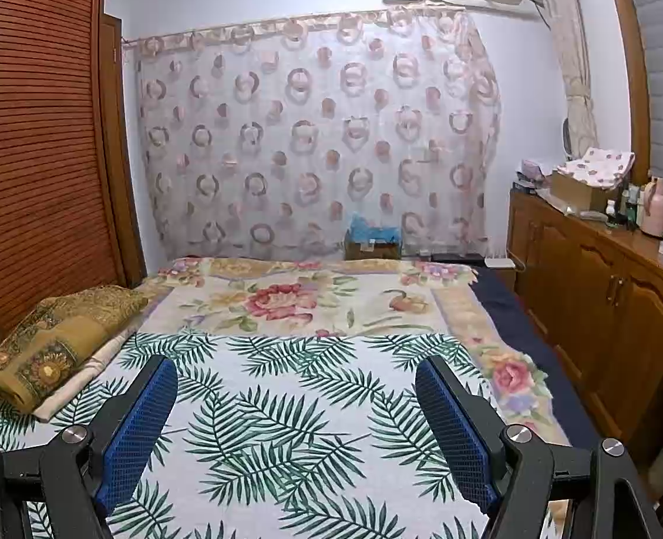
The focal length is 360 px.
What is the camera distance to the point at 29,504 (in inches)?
8.45

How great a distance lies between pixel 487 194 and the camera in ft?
6.875

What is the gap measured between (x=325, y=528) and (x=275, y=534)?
0.044m

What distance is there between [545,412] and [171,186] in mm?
2328

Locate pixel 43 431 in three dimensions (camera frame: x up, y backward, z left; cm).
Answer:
(-21.3, -32.4, 36.4)

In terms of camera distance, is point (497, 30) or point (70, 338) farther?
point (497, 30)

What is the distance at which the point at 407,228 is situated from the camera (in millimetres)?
2185

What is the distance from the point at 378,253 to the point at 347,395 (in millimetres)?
1579

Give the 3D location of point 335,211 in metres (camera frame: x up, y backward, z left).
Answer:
(0.347, -2.195, -0.027)

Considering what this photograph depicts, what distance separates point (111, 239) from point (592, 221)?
6.814ft

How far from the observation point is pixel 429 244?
2.188 m

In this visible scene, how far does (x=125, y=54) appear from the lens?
187.6 centimetres

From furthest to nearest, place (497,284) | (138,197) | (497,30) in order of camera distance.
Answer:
(138,197), (497,30), (497,284)

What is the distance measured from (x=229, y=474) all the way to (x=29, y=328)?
42.1 cm

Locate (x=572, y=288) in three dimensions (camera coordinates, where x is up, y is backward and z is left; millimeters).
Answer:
(-90, -1412, -1116)

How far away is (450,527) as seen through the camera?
0.254 metres

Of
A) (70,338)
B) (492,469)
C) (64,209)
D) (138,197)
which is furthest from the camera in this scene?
(138,197)

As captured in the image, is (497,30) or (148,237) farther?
(148,237)

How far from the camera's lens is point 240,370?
480 mm

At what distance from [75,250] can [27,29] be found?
82.7 cm

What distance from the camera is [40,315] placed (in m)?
0.479

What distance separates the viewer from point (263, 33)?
5.989 ft

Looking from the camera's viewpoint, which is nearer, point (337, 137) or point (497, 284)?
point (497, 284)
